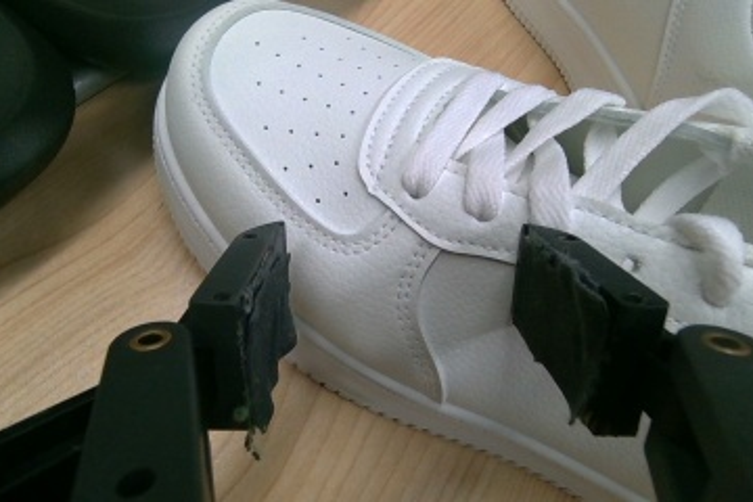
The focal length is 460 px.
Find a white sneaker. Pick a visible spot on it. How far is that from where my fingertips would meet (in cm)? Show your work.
Where the fingertips would meet: pixel (398, 259), depth ≈ 11.2 cm
White sneaker: pixel (329, 132), depth ≈ 12.2 cm
Ahead = object depth - fingertip depth = 12.2 - 11.2 = 1.0 cm
Right of the fingertips ≈ -1.8 cm
Down from the fingertips ≈ -3.4 cm
Distance = √(ahead² + right² + down²) = √(1.0² + (-1.8)² + (-3.4)²) = 4.0 cm
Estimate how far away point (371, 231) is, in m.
0.11
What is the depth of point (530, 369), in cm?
9.9
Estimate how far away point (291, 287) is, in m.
0.12
